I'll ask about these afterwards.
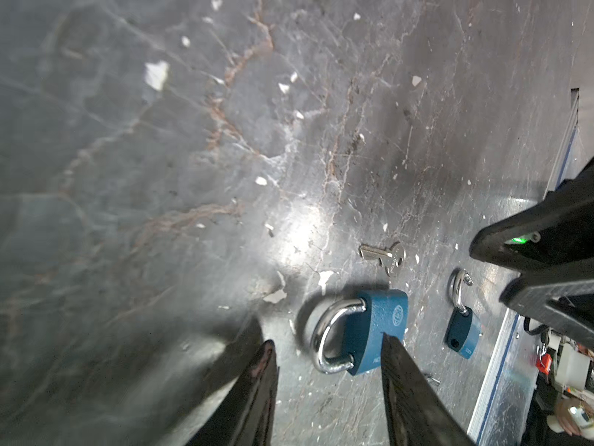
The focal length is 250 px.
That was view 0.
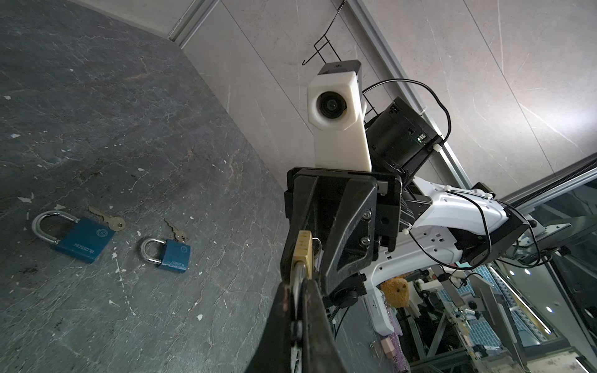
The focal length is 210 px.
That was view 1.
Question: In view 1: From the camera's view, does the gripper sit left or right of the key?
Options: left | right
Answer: right

